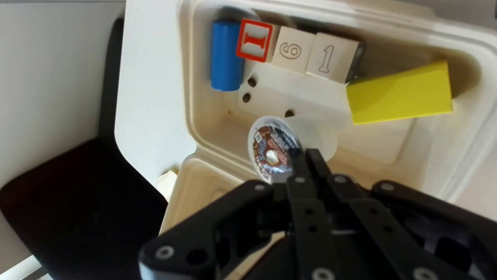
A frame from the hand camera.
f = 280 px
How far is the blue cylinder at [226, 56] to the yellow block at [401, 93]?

Approximately 15.0 cm.

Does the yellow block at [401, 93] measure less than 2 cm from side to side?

No.

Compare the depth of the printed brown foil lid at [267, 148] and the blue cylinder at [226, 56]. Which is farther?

The blue cylinder.

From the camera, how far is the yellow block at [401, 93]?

Approximately 18.6 cm.

